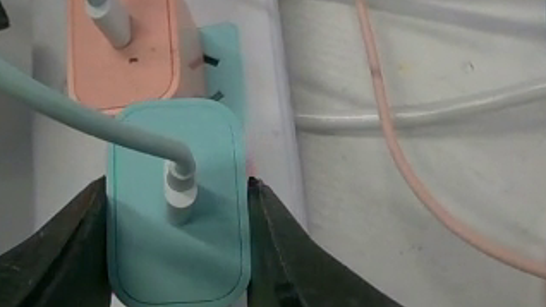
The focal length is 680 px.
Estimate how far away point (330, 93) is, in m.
0.23
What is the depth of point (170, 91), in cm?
15.5
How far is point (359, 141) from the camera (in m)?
0.22
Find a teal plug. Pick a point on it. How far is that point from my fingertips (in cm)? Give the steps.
Where the fingertips would meet: pixel (180, 202), depth ≈ 14.9 cm
Teal plug: pixel (169, 266), depth ≈ 13.2 cm
Ahead = object depth − fingertip depth = 13.2 − 14.9 = -1.7 cm
Right of the fingertips ≈ -0.2 cm
Down from the fingertips ≈ 1.0 cm
Distance = √(ahead² + right² + down²) = √((-1.7)² + (-0.2)² + 1.0²) = 2.0 cm
